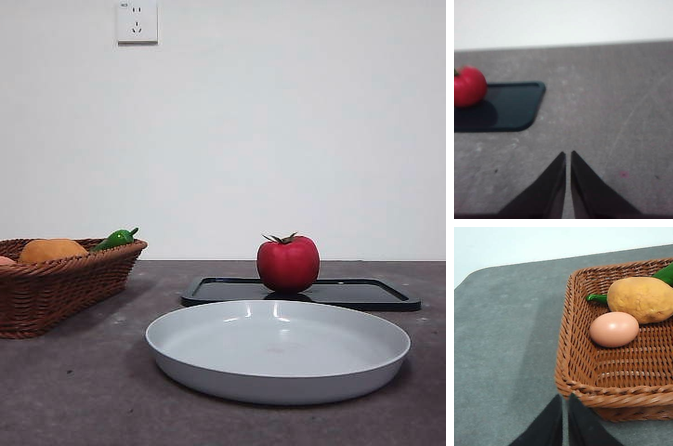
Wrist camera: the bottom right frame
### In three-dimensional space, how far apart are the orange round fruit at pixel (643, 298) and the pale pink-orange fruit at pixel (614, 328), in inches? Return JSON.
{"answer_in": 2.3}

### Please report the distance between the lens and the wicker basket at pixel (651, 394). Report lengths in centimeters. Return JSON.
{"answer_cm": 19.1}

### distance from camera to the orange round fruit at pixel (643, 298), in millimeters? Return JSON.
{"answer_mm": 321}

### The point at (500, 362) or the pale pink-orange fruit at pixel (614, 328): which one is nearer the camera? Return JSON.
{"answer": "pale pink-orange fruit at pixel (614, 328)"}

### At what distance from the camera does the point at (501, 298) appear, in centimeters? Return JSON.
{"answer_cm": 53.3}

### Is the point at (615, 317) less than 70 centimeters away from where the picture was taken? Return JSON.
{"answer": true}

